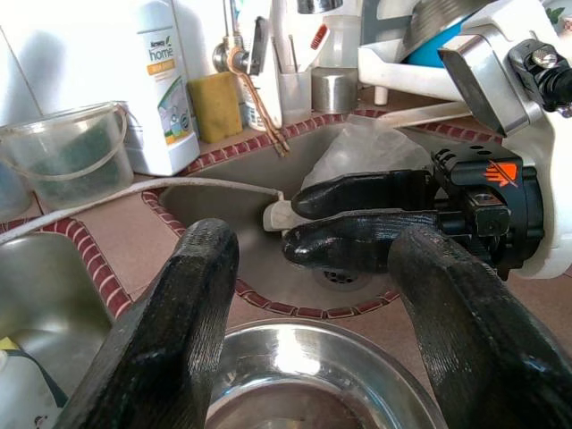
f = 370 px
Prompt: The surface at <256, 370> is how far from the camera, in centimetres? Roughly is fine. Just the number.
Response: 20

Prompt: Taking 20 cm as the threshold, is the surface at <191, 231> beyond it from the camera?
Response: No.

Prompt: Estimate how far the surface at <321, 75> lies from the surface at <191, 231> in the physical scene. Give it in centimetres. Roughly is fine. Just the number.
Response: 57

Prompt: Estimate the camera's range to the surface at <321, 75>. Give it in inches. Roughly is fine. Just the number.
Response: 24

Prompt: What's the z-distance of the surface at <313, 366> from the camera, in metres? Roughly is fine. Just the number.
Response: 0.20

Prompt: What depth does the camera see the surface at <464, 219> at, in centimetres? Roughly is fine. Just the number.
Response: 15

